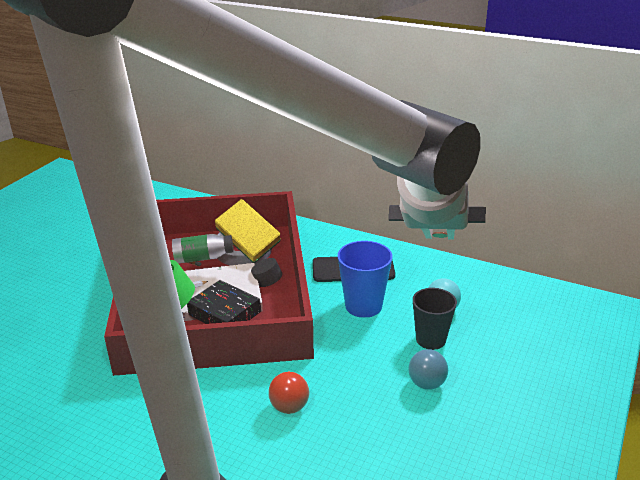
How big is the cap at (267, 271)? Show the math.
Physical span ~ 4.4 cm
Opposite edges: (255, 278), (278, 266)
Apparent span = sqrt((278 - 255)**2 + (278 - 266)**2) = 26 px
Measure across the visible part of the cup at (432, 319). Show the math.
Physical span ~ 5.6 cm
Opposite edges: (414, 319), (452, 319)
Apparent span = 452 - 414 = 38 px
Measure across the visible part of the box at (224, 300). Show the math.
Physical span ~ 11.5 cm
Opposite edges: (187, 304), (259, 298)
Apparent span = sqrt((259 - 187)**2 + (304 - 298)**2) = 72 px
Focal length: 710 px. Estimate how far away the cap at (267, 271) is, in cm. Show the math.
Distance = focal length * physical span / apparent span = 710 * 4.4 / 26 = 120.2 cm
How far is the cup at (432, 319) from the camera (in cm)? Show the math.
Distance = focal length * physical span / apparent span = 710 * 5.6 / 38 = 104.6 cm
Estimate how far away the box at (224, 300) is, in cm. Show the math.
Distance = focal length * physical span / apparent span = 710 * 11.5 / 72 = 113.4 cm
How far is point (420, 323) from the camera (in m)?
1.074
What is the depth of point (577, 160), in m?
1.378
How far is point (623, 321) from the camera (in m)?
1.150
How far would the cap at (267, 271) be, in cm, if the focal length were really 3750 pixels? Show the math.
Distance = focal length * physical span / apparent span = 3750 * 4.4 / 26 = 634.6 cm
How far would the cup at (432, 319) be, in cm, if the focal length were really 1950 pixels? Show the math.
Distance = focal length * physical span / apparent span = 1950 * 5.6 / 38 = 287.4 cm
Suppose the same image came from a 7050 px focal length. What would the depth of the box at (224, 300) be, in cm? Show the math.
Distance = focal length * physical span / apparent span = 7050 * 11.5 / 72 = 1126.0 cm
